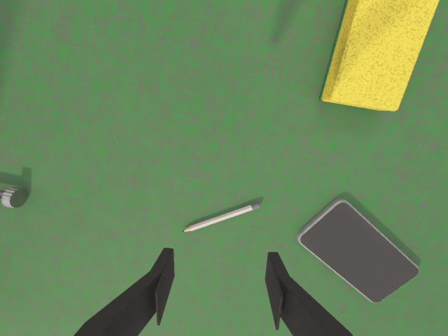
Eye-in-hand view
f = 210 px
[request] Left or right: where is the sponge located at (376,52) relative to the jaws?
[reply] Right
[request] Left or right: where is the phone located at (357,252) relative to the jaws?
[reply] Right
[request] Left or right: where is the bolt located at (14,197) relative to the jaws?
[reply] Left
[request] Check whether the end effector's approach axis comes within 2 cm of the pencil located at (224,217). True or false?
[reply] False
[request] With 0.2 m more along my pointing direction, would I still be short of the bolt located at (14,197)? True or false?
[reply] False
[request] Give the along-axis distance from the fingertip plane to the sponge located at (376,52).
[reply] Around 0.094 m
